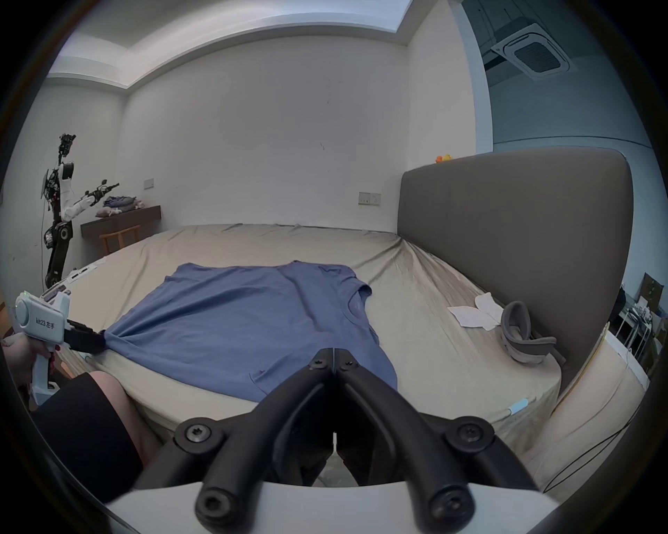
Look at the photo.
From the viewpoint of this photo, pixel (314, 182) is 142.2 centimetres away.
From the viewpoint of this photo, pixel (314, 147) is 132.4 centimetres away.
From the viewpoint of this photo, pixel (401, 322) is 40.7 centimetres away.
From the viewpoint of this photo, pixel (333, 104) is 119.7 centimetres away.
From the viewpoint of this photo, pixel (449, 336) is 35.4 centimetres away.
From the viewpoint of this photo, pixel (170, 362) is 23.6 centimetres away.
